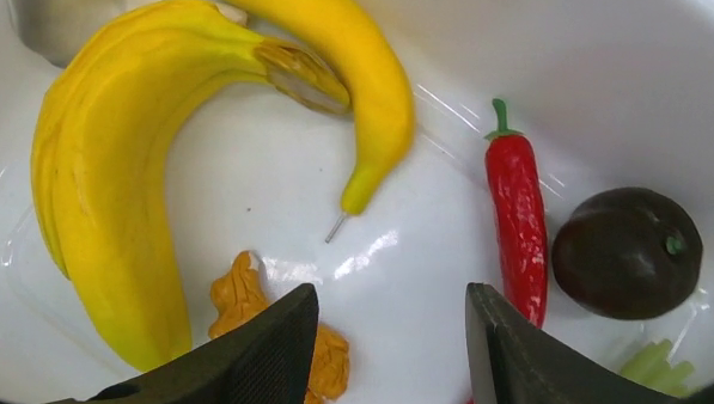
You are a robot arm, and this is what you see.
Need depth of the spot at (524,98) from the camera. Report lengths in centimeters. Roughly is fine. Approximately 25 cm.
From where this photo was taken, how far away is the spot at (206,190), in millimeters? Approximately 290 mm.
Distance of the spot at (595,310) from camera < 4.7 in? Nope.
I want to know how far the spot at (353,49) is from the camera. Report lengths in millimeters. Approximately 254 mm.
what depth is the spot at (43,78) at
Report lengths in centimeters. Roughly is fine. Approximately 29 cm.
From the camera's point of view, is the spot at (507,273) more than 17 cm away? Yep.
